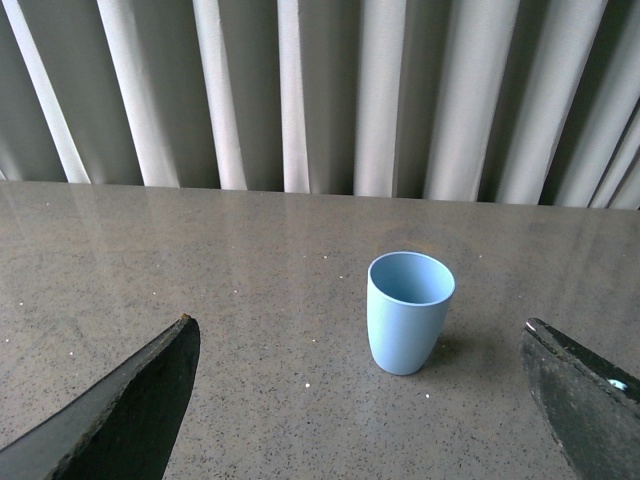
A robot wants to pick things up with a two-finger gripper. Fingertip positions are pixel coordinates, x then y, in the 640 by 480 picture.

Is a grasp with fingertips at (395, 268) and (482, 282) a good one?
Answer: No

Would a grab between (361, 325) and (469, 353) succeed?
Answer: No

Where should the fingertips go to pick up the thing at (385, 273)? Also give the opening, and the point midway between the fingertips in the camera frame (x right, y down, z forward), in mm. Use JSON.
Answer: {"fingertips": [[359, 292], [457, 310]], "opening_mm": 90, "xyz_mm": [81, 52, 369]}

